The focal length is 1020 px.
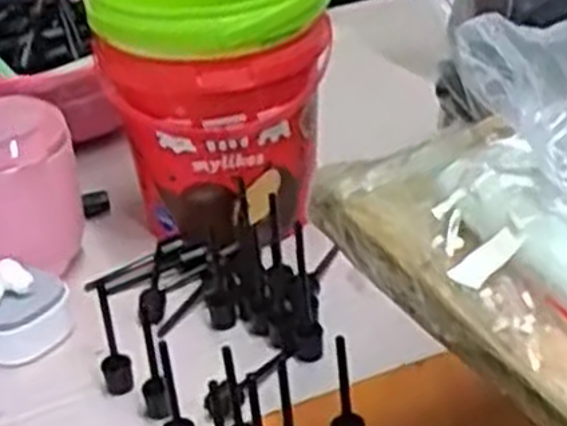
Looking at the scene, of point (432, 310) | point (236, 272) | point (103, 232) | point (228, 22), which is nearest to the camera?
point (432, 310)

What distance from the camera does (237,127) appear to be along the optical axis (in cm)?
54.9

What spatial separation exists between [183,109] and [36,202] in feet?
0.338

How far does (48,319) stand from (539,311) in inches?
11.92

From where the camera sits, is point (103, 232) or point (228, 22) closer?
point (228, 22)

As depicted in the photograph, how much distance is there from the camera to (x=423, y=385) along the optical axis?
0.476 m

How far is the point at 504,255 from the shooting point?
0.323 m

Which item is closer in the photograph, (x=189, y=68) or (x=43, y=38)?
(x=189, y=68)

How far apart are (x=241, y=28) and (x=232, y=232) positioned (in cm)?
11.6

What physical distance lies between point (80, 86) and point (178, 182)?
138 millimetres

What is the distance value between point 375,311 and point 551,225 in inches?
9.28

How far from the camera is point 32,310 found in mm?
528

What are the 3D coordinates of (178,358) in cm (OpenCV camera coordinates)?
(-5.6, 7.8, 54.2)

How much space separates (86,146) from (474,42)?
45.6 cm

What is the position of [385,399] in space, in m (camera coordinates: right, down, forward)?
(0.048, 0.087, 0.474)

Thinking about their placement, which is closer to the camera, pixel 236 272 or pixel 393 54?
pixel 236 272

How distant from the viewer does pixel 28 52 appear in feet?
2.280

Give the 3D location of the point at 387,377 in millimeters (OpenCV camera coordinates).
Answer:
(50, 79, 491)

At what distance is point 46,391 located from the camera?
0.510 meters

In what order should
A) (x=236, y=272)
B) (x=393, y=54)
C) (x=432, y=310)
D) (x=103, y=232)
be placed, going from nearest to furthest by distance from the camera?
(x=432, y=310) < (x=236, y=272) < (x=103, y=232) < (x=393, y=54)

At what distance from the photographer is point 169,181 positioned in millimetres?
577

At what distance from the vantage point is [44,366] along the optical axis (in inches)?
20.64

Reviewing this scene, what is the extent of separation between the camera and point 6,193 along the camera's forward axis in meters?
0.559
